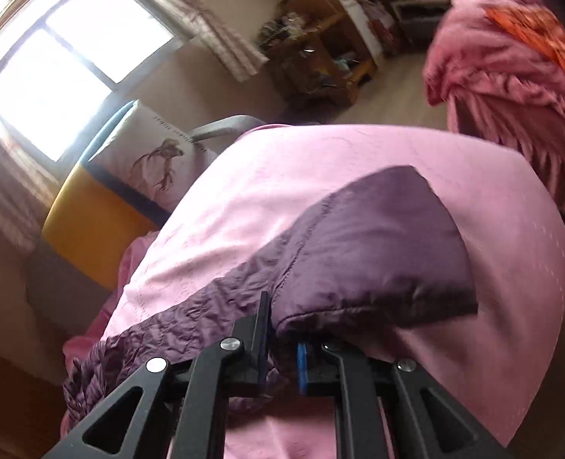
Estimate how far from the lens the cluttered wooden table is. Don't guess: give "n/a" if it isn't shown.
123.7 cm
